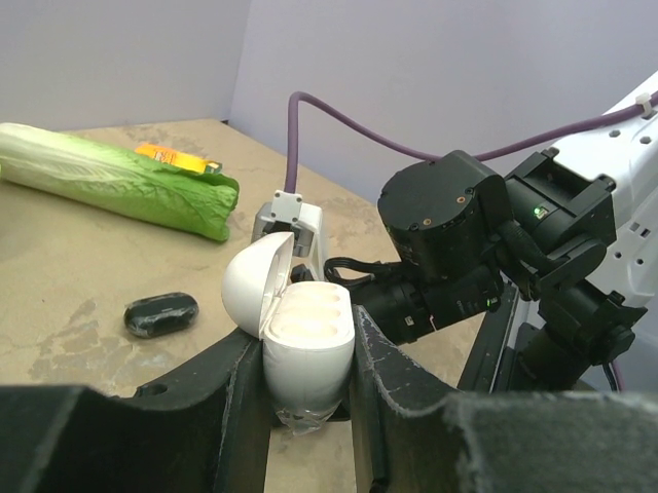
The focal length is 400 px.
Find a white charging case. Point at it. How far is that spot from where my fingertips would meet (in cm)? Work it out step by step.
Where the fingertips would meet: pixel (313, 315), depth ≈ 14.8 cm
White charging case: pixel (302, 320), depth ≈ 10.7 cm
Forward = object depth - fingertip depth = 10.7 - 14.8 = -4.1 cm
Right of the fingertips ≈ -0.1 cm
Down from the fingertips ≈ -0.5 cm
Distance = √(forward² + right² + down²) = √((-4.1)² + (-0.1)² + (-0.5)²) = 4.1 cm
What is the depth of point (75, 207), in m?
0.488
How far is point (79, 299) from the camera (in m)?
0.378
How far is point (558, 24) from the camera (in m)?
0.598
